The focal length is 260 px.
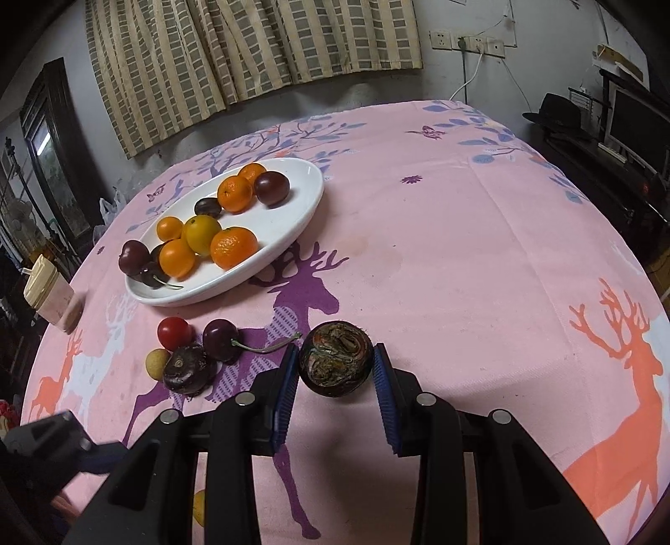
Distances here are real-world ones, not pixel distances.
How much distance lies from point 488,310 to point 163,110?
1.374 meters

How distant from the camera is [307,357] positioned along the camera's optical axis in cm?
11.3

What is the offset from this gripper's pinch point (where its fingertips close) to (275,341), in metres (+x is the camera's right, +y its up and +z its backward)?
(-0.044, -0.002, -0.043)

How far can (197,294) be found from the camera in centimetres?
17.3

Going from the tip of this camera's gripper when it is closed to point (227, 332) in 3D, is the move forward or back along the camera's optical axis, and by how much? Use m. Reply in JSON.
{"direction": "forward", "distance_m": 0.032}

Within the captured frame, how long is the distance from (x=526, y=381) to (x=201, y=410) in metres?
0.210

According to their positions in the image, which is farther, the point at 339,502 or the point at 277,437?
the point at 339,502

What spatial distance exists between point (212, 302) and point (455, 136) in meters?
0.414

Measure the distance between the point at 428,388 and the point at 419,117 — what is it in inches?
20.55

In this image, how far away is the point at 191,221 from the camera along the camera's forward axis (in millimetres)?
210

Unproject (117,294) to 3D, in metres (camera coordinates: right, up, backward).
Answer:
(-0.306, -0.012, -0.262)

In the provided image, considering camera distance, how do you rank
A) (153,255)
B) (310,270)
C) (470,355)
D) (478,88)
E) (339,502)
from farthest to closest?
1. (478,88)
2. (153,255)
3. (310,270)
4. (470,355)
5. (339,502)

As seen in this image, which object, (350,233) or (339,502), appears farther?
(350,233)

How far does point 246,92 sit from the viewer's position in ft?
2.465

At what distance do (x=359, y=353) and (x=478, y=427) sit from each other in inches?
2.41

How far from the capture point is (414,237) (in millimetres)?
207

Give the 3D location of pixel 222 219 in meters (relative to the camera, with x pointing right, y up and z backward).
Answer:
(-0.144, 0.084, -0.296)

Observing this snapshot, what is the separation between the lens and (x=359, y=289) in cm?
18.6

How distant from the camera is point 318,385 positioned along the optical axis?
0.110 m

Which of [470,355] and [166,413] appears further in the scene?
[470,355]

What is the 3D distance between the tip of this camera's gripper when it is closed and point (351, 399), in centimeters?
3.0

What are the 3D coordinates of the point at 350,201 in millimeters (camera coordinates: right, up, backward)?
(15, 90, -267)

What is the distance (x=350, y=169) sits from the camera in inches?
12.56

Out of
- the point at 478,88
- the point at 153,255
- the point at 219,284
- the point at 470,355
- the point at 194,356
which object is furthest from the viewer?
the point at 478,88

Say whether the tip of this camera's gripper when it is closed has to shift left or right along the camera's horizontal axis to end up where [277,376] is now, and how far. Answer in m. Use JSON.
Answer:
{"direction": "left", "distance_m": 0.024}

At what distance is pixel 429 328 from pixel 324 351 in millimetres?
76

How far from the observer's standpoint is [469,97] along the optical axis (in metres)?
0.754
